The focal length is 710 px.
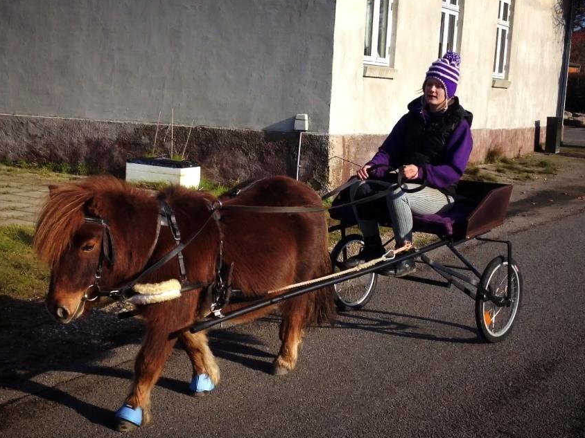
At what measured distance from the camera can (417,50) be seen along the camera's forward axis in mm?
12860

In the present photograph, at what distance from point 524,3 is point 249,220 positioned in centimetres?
1541

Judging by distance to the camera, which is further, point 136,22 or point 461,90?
point 461,90

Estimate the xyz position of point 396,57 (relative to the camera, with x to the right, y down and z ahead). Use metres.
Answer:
(1.79, -2.81, 12.26)

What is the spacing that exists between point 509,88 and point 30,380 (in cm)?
1499

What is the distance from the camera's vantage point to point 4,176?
1157 centimetres

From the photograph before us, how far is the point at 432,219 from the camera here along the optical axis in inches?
205

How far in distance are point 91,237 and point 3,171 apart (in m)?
9.49

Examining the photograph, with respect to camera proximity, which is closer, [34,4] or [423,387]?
[423,387]

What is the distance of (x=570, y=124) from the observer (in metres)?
34.5

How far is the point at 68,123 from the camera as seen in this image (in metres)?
12.4

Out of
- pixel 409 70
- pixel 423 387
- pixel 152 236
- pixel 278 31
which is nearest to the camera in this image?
pixel 152 236

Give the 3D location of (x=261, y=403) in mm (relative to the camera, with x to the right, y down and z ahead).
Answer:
(-187, 1115, 4278)

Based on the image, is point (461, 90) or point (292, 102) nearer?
point (292, 102)

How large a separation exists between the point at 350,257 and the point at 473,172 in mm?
8928

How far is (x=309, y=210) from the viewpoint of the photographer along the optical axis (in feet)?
14.9

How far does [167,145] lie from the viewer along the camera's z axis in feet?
38.4

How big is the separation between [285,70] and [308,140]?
1.14m

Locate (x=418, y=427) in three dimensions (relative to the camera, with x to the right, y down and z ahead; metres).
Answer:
(0.71, 1.18, 3.98)

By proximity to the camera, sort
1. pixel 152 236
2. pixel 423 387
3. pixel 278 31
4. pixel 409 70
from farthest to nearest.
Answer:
pixel 409 70, pixel 278 31, pixel 423 387, pixel 152 236

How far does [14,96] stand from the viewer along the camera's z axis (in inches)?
512

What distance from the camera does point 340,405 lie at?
425cm

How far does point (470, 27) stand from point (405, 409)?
12022 mm
